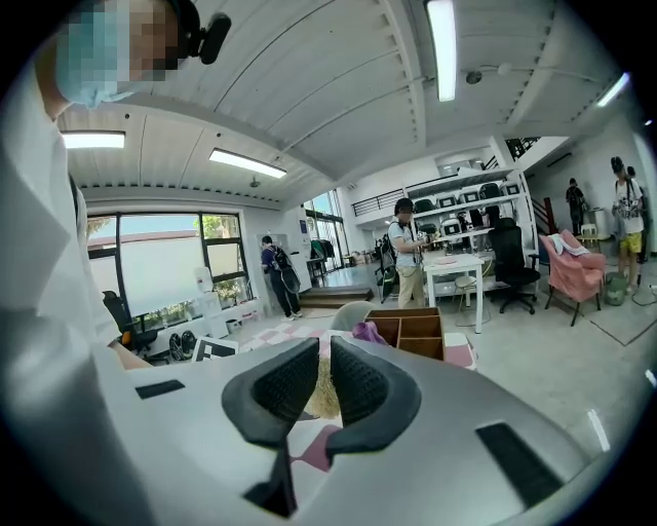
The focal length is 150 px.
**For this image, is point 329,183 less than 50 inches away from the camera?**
no

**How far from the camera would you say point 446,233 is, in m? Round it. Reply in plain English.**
Point 446,233 is at a depth of 2.01 meters.

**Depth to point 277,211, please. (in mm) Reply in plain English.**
The estimated depth of point 277,211 from the camera is 4185 millimeters.

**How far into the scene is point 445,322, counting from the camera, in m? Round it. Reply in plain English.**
In this image, the depth of point 445,322 is roughly 1.57 meters.

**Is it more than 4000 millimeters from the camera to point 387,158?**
no

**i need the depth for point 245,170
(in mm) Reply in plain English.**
Point 245,170 is at a depth of 2376 millimeters.

